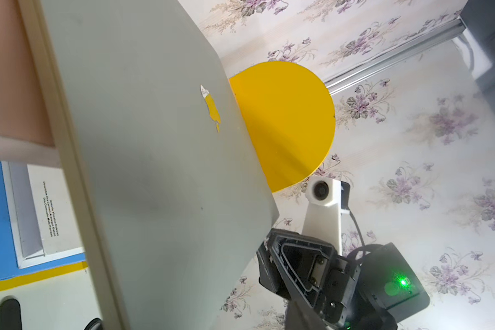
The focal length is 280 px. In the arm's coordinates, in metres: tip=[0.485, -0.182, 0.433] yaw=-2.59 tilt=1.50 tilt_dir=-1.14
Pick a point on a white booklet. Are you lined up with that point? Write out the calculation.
White booklet: at (47, 240)
Going straight down, the gripper lands at: (191, 319)
Offset right in the picture ≈ 0.053 m, after correcting for the viewing angle (in raw pixels, the point is left of the landing spot)
Offset up in the picture ≈ 0.158 m
Picture right, in the arm's axes = (cos(yaw), sin(yaw)) = (cos(-2.59), sin(-2.59)) = (-0.852, -0.524)
Picture up, in the arm's axes = (-sin(yaw), cos(yaw)) = (0.524, -0.852)
Move = offset right × picture right + offset up × picture up = 0.053 × (-0.852, -0.524) + 0.158 × (0.524, -0.852) = (0.038, -0.162) m
Target = tip + move = (0.485, -0.182) + (0.038, -0.162) = (0.523, -0.344) m
Length of the move = √(0.038² + (-0.162)²) = 0.166 m
Lined up (within 0.02 m)? 0.166 ≥ 0.02, so no
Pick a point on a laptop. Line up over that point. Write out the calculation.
Laptop: at (176, 212)
Going straight down, the gripper lands at: (191, 319)
Offset right in the picture ≈ -0.015 m
Offset up in the picture ≈ 0.034 m
Picture right, in the arm's axes = (cos(yaw), sin(yaw)) = (cos(-2.59), sin(-2.59)) = (-0.852, -0.524)
Picture up, in the arm's axes = (-sin(yaw), cos(yaw)) = (0.524, -0.852)
Move = offset right × picture right + offset up × picture up = -0.015 × (-0.852, -0.524) + 0.034 × (0.524, -0.852) = (0.031, -0.021) m
Target = tip + move = (0.485, -0.182) + (0.031, -0.021) = (0.516, -0.203) m
Length of the move = √(0.031² + (-0.021)²) = 0.037 m
Lined up before moving (within 0.02 m)? 0.037 ≥ 0.02, so no
